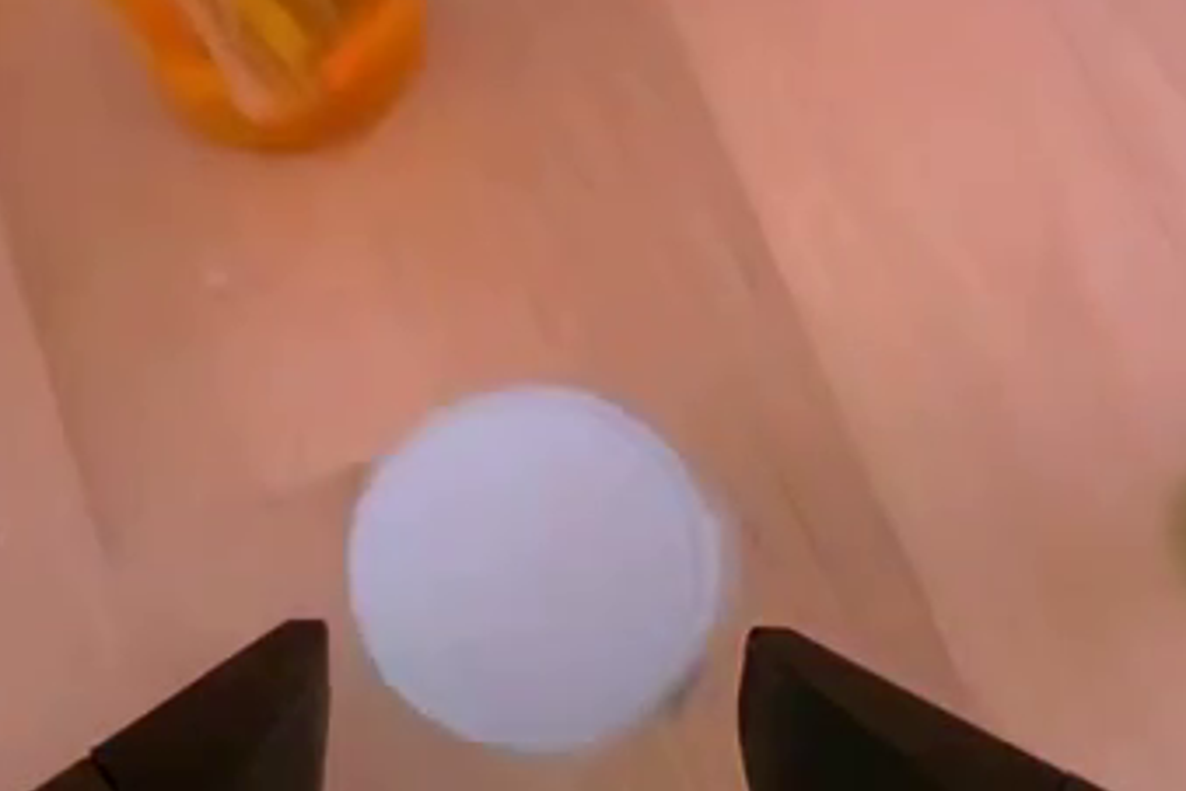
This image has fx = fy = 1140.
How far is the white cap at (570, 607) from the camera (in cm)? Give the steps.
Actual size ~ 2.7 cm
Opposite edges: (404, 441), (664, 701)
Size in the image = sqrt((664 - 404)**2 + (701 - 441)**2) = 368 px
Distance from the camera = focal length * actual size / size in the image = 1140 * 2.7 / 368 = 8.4 cm
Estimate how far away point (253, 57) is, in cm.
14.5
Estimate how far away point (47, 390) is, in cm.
15.0
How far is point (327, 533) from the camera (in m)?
0.144
